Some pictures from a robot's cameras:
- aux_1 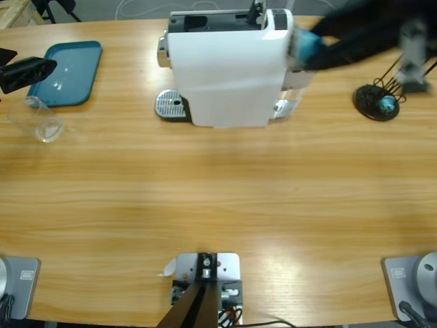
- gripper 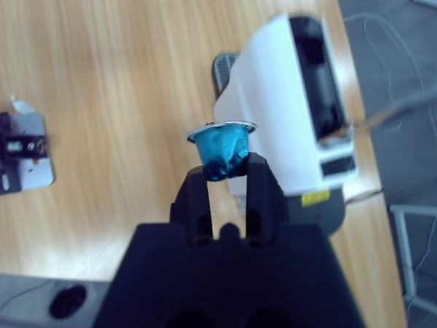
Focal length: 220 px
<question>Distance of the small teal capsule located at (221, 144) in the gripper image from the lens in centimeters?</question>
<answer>About 10.9 centimetres.</answer>
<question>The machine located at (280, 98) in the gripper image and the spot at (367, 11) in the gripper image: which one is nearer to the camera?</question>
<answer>The machine located at (280, 98) in the gripper image.</answer>
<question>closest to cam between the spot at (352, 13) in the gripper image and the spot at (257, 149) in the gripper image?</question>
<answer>The spot at (257, 149) in the gripper image.</answer>
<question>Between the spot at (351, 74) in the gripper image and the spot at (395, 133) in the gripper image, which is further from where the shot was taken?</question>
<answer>The spot at (395, 133) in the gripper image.</answer>
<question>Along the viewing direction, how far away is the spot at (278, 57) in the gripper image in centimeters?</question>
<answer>About 24.0 centimetres.</answer>
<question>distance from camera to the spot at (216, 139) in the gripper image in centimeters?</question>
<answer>About 11.0 centimetres.</answer>
